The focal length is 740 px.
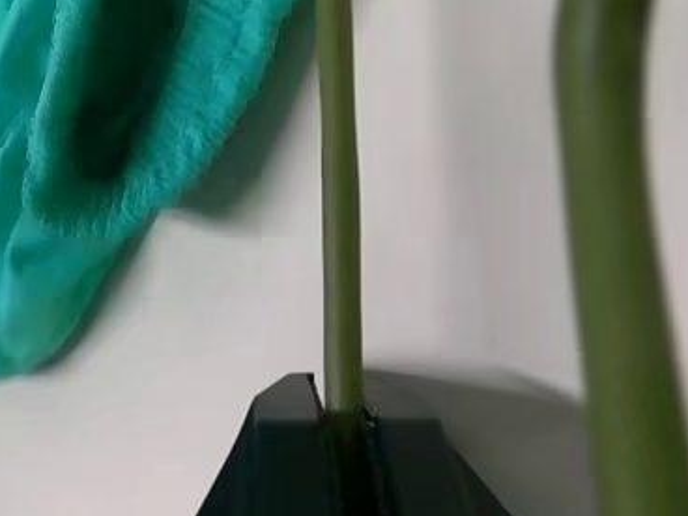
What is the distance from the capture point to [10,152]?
165 mm

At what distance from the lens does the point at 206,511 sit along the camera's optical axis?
0.067 m

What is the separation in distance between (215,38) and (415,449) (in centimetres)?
8.3

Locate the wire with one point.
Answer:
(335,159)

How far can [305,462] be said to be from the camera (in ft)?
0.228

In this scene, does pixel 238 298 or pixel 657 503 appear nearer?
pixel 657 503

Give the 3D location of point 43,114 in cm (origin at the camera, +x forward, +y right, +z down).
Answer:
(12.8, -5.3, -2.5)

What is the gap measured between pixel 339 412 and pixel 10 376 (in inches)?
5.69

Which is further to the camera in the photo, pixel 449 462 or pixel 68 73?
pixel 68 73

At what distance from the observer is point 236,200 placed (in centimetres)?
14.0

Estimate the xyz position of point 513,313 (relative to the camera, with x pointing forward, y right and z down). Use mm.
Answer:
(108, 24, 8)

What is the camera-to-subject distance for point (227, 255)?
14.3 centimetres

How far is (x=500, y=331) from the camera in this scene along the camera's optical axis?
109 millimetres

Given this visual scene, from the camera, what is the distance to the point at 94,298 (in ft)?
0.576

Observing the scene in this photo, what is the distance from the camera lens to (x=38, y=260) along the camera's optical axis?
16.2 cm

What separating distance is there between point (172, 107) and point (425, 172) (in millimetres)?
46

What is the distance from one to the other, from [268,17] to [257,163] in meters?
0.025
